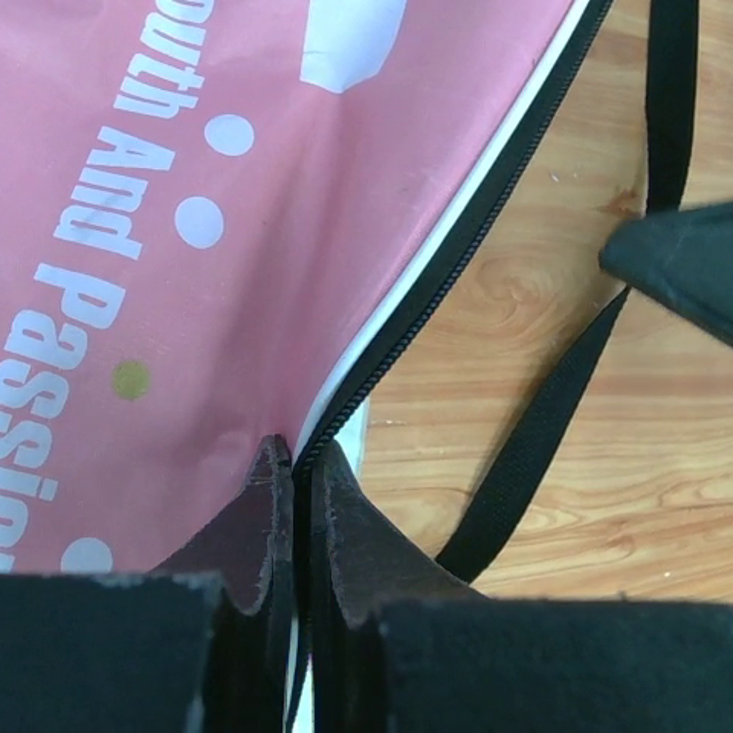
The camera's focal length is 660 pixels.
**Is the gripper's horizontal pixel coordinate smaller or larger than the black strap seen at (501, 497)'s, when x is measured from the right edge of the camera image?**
Larger.

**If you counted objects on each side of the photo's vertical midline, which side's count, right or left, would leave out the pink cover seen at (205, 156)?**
Right.

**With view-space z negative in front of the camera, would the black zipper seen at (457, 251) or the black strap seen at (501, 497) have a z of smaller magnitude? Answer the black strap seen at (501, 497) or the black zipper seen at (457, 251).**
The black zipper.

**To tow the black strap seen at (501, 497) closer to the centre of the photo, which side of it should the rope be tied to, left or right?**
Left.

